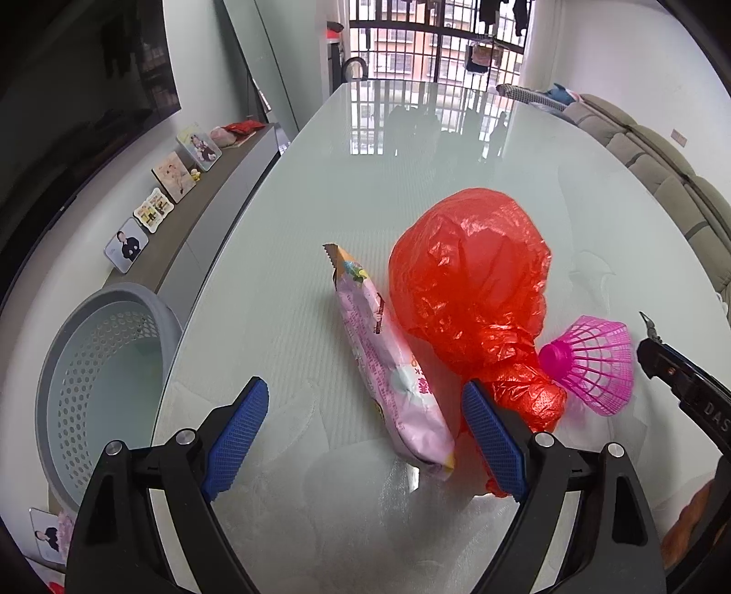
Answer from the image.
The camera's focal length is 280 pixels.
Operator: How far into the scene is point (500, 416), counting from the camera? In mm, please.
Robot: I'd estimate 82 mm.
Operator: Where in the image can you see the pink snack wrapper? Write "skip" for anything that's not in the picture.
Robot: (389, 361)
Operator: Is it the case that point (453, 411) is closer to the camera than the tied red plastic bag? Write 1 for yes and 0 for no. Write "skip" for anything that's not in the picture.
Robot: 0
